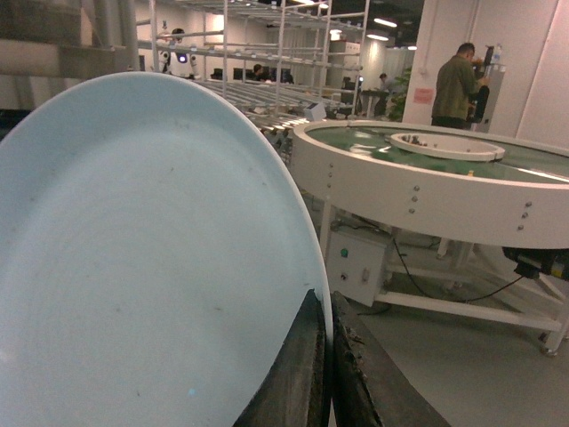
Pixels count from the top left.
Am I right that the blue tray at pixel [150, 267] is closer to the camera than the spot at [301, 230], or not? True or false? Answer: False.
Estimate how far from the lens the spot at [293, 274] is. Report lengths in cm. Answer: Roughly 10.5 cm.
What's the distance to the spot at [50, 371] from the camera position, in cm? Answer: Roughly 14.0 cm.
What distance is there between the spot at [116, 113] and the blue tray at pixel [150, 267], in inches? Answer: Roughly 2.4 in.
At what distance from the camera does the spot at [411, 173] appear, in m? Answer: Roughly 1.290 m.
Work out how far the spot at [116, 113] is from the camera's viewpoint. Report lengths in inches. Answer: Roughly 5.5 in.
